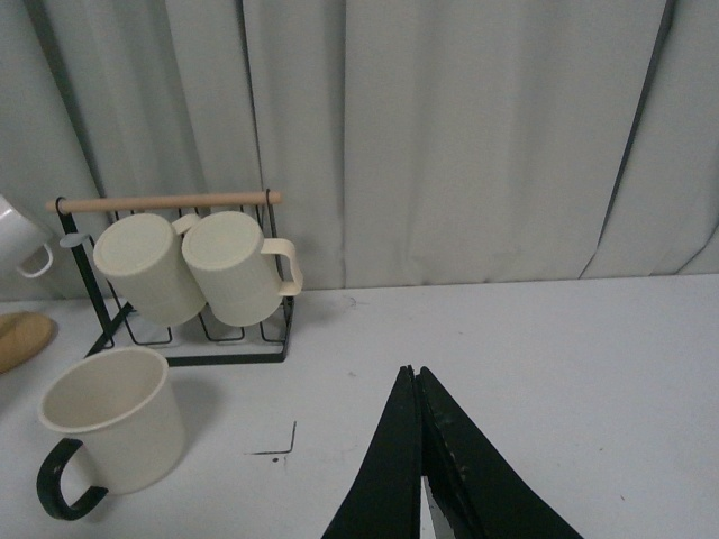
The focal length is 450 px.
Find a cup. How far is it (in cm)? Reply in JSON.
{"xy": [111, 422], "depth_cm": 31.7}
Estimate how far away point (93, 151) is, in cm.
51.0
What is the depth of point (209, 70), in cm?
45.0
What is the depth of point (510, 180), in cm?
54.1
